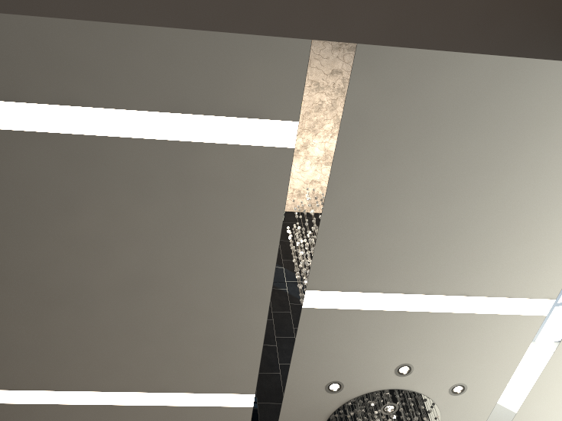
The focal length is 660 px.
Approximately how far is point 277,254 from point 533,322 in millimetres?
2629

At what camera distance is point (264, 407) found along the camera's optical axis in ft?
21.6

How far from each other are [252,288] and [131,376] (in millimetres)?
1560

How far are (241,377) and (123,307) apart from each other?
1.41 m

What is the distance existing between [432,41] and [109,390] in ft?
18.4

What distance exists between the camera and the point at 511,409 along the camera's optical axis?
7.01 metres

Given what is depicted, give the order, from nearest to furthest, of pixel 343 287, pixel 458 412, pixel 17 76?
pixel 17 76 < pixel 343 287 < pixel 458 412

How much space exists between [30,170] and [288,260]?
2.10 meters

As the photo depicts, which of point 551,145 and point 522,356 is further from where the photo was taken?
point 522,356

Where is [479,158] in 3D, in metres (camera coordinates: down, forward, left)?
(-0.36, 5.26, -1.48)

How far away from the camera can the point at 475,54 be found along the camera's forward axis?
483cm

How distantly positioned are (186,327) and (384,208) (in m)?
2.02

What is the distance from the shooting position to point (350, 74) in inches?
189

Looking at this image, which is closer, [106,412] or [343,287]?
[343,287]

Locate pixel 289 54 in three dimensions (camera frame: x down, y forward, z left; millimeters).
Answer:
(-973, 4689, -48)

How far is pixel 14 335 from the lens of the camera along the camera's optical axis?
572 centimetres

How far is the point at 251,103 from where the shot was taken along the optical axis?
4832 mm

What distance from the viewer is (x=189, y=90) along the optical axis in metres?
4.74

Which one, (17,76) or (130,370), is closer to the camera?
(17,76)

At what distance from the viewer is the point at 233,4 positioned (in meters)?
1.31

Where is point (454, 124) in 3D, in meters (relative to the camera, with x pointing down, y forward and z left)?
(-0.58, 5.09, -1.24)

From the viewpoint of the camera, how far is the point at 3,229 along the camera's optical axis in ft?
16.9

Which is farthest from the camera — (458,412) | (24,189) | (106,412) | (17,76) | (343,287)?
(458,412)
